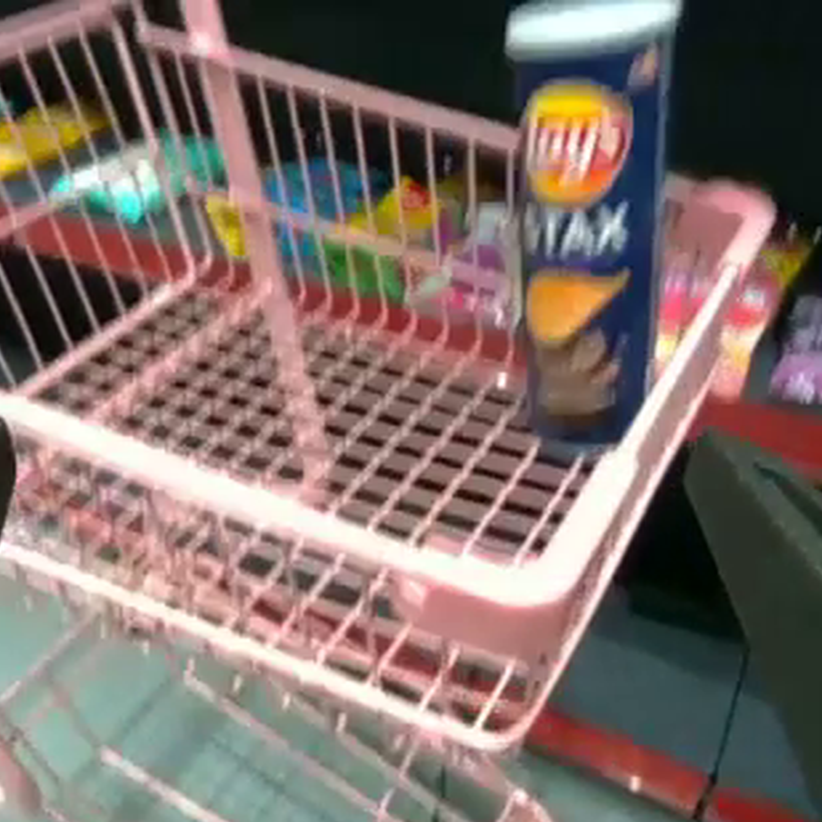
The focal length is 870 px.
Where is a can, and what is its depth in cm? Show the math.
Location: (586, 227)
Endpoints: (520, 224), (658, 224)
Span in the image = 658 - 520 = 138 px
Real span: about 6.0 cm
Depth = focal length * real span / span in the image = 870 * 6.0 / 138 = 37.8 cm
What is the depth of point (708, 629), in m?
0.98
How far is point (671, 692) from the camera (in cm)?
93.6
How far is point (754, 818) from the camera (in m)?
0.86
